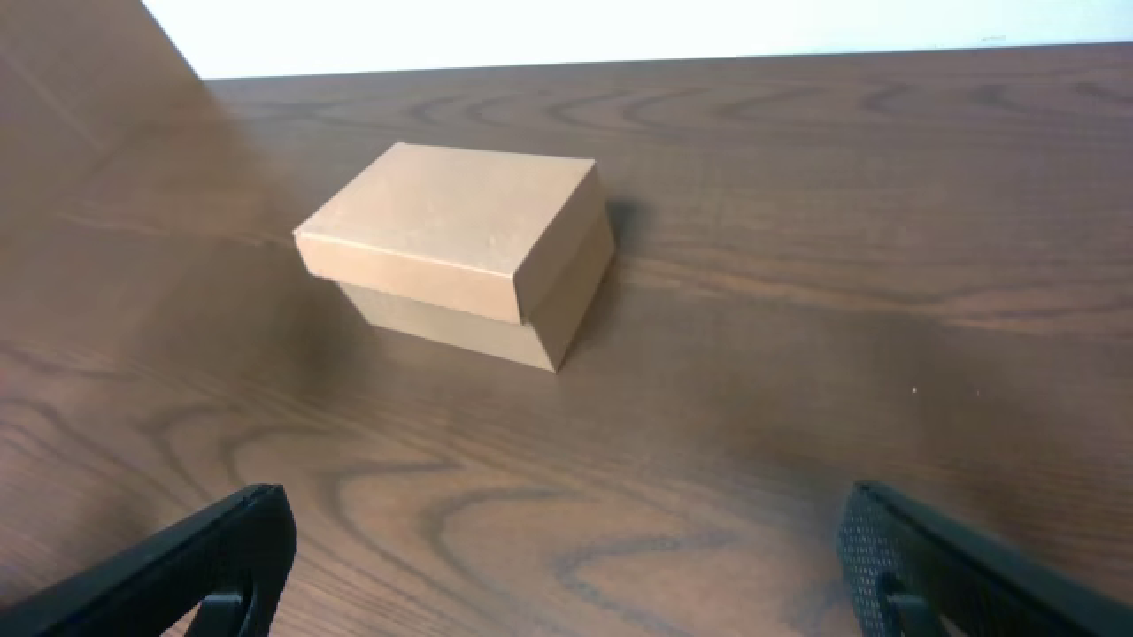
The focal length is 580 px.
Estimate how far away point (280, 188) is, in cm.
70.5
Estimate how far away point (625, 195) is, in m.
0.55
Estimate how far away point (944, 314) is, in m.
0.40
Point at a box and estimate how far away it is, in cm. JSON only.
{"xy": [462, 241], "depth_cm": 38.7}
